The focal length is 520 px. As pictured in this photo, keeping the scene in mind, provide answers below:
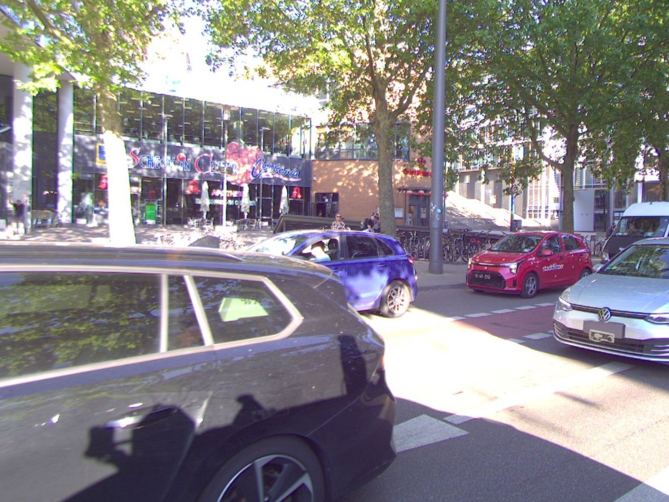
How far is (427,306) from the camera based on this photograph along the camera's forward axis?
9839 millimetres

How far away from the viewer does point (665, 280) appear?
5611 mm

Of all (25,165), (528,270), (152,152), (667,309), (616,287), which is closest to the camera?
(667,309)

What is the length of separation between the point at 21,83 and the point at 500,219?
6095 centimetres

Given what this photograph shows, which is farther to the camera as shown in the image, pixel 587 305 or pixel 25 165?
pixel 25 165

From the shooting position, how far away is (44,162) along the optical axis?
119ft

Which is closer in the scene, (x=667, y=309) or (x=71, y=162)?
(x=667, y=309)

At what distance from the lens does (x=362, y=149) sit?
47497mm

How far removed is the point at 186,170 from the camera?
4114cm

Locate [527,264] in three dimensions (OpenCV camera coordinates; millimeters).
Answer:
(4295, 285, 11135)

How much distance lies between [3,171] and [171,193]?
11582mm

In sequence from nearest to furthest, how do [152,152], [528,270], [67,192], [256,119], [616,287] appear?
1. [616,287]
2. [528,270]
3. [67,192]
4. [152,152]
5. [256,119]

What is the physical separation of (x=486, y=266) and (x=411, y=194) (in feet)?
133

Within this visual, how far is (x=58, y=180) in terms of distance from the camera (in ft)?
118

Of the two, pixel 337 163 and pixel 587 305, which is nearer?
pixel 587 305

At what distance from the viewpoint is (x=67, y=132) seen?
35.9 m

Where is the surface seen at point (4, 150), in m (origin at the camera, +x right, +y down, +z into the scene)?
(-18.20, -5.44, 30.68)

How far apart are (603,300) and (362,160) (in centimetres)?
3992

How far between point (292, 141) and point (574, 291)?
43876 mm

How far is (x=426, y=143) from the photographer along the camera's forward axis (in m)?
17.8

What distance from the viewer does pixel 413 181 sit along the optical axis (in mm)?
44887

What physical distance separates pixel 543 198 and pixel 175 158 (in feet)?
159

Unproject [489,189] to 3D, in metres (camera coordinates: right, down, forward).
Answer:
(23.83, -9.07, 77.10)
